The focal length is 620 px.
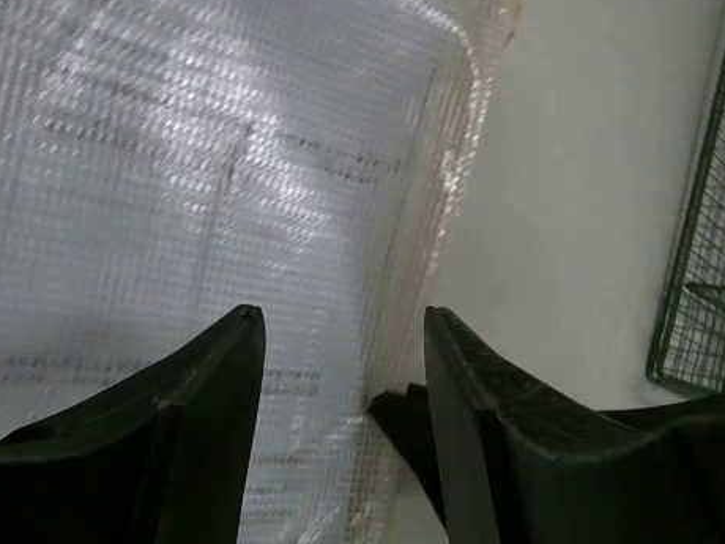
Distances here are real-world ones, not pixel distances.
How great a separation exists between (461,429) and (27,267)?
0.434 ft

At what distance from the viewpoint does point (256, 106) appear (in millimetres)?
204

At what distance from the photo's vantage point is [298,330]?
21.9 centimetres

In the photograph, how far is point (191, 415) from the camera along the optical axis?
91 millimetres

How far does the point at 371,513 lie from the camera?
24.5 centimetres

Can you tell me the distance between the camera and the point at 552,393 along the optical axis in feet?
0.298

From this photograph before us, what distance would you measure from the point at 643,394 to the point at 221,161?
28.6 centimetres

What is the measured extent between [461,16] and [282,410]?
0.571 ft

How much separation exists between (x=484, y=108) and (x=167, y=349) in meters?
0.164

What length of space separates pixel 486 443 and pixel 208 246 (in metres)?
0.142

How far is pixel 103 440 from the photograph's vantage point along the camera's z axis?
0.070 metres

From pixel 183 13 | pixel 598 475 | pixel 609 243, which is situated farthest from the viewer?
pixel 609 243

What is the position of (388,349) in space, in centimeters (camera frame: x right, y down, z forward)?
(1.0, 3.0, 24.4)

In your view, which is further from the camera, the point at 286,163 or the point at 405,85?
the point at 405,85

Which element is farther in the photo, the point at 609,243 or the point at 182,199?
the point at 609,243

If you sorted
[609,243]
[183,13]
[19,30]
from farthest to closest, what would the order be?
[609,243]
[183,13]
[19,30]

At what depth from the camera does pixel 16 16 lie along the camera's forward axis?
16.2cm

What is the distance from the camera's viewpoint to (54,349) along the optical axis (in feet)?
0.569

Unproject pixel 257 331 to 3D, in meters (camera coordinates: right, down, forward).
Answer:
(-0.024, 0.014, 0.142)

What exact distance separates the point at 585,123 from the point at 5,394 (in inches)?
10.84

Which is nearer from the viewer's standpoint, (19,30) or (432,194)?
(19,30)

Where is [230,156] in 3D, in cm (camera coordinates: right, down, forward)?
(-4.3, -3.7, 20.0)

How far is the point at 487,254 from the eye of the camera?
0.274 m
